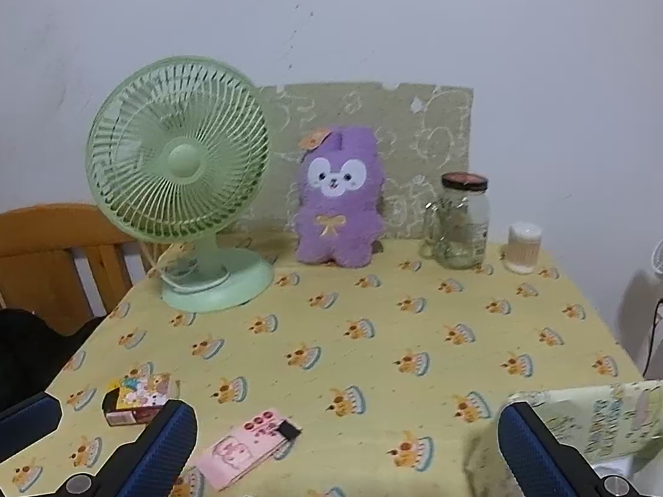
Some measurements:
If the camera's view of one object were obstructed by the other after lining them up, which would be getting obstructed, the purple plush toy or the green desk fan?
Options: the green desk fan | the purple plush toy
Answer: the purple plush toy
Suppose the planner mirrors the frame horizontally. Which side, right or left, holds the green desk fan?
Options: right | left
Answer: right
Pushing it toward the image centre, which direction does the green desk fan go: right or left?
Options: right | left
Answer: right
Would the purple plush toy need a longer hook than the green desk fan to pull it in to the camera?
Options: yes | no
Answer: yes
